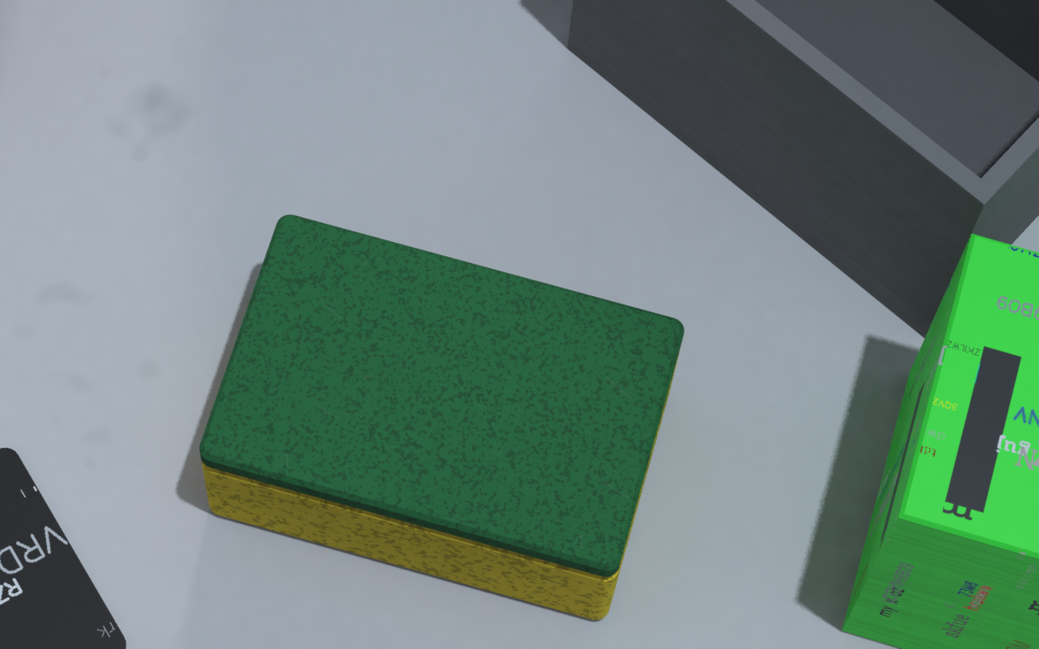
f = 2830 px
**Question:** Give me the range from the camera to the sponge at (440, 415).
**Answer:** That's 22.7 in.

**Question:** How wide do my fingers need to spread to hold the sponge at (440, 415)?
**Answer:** Roughly 3.5 in.

